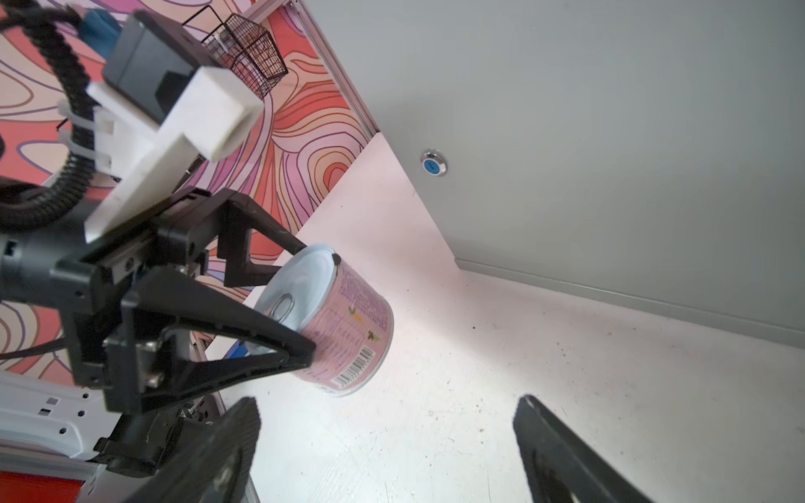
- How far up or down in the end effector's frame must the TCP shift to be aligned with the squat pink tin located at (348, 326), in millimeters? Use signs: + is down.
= 22
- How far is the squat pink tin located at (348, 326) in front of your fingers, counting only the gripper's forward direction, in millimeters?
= 65
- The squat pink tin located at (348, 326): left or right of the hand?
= left
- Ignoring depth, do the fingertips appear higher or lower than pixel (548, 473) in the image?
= higher
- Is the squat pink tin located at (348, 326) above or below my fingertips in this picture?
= above
